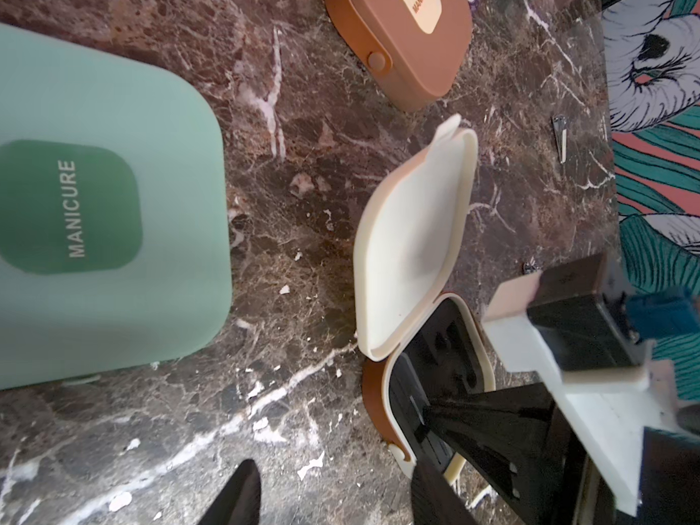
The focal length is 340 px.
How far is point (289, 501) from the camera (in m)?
0.18
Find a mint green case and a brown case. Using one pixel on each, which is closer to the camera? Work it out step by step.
Mint green case: at (41, 241), depth ~ 10.9 cm
Brown case: at (384, 18), depth ~ 21.0 cm
Depths: 10.9 < 21.0
Answer: mint green case
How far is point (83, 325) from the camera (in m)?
0.11
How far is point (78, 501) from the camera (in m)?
0.13
